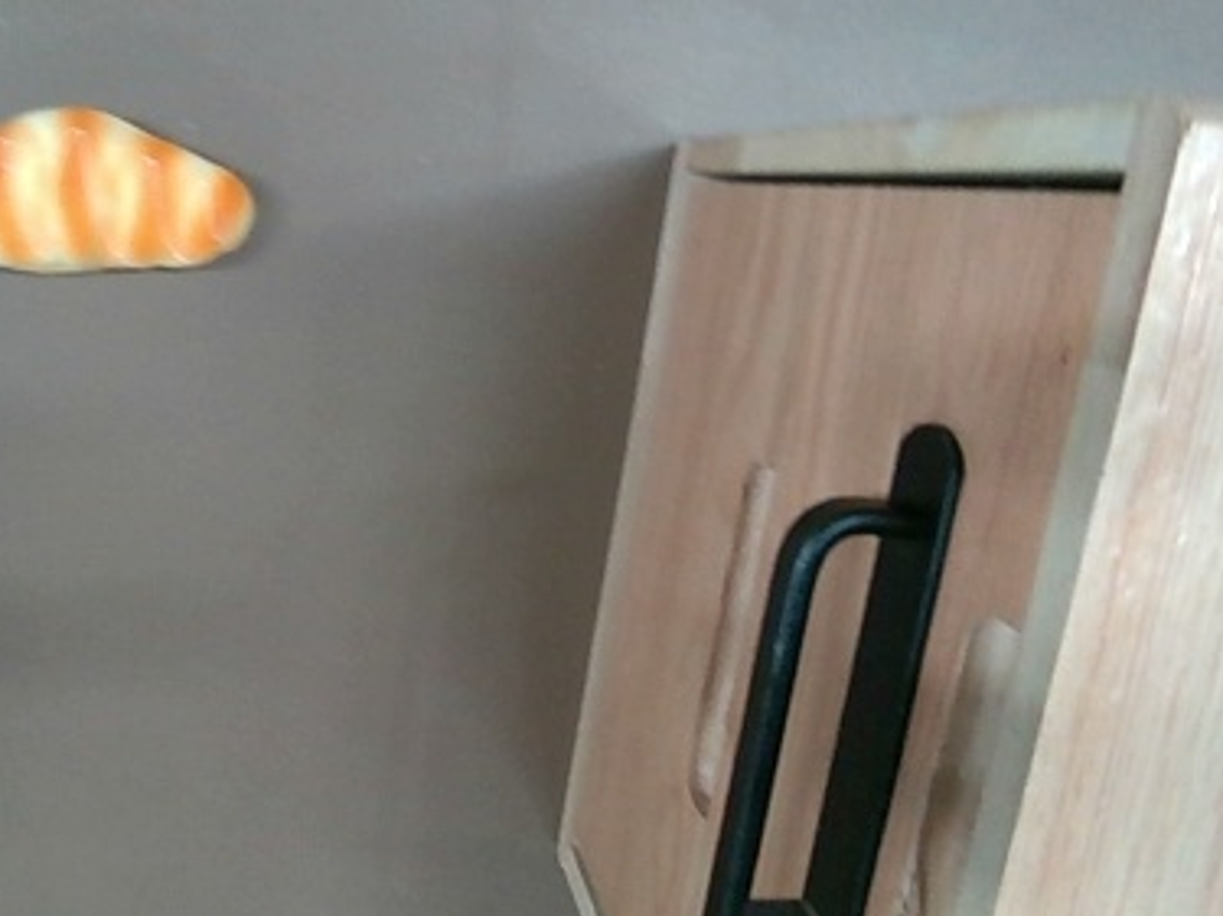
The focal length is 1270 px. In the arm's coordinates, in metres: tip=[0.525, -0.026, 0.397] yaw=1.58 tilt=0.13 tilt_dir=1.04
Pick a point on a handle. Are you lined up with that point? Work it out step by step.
Handle: at (914, 523)
Spot straight below the gripper: (317, 373)
Offset right in the image ≈ 0.138 m
Offset up in the image ≈ 0.004 m
Image right, in the arm's axes = (cos(yaw), sin(yaw)) = (cos(1.58), sin(1.58)) = (-0.009, 1.000)
Image up, in the arm's axes = (-sin(yaw), cos(yaw)) = (-1.000, -0.009)
Move = offset right · image right + offset up · image up = 0.138 · (-0.009, 1.000) + 0.004 · (-1.000, -0.009) = (-0.005, 0.138) m
Goal = tip + move = (0.525, -0.026) + (-0.005, 0.138) = (0.520, 0.112) m
Length of the move = √((-0.005)² + 0.138²) = 0.138 m
Lined up (within 0.02 m)? 0.138 ≥ 0.02, so no
